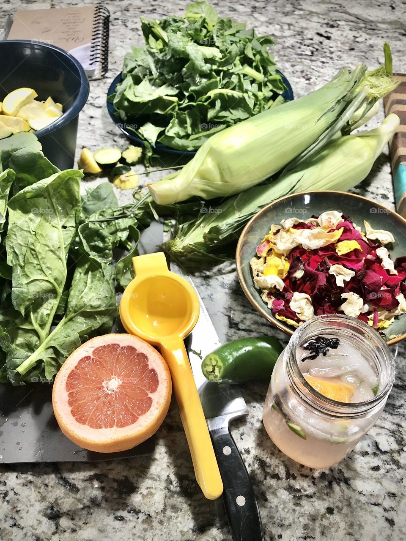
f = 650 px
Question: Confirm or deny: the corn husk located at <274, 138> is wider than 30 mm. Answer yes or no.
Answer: Yes.

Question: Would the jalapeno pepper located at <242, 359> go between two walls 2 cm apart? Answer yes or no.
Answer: No.

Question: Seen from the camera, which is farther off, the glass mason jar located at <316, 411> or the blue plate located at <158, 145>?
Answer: The blue plate.

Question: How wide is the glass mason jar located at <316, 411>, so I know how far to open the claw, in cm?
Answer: 8.7 cm.

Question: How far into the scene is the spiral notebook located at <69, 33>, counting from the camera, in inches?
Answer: 34.1 in.

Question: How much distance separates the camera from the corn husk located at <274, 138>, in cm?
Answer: 66.9 cm.

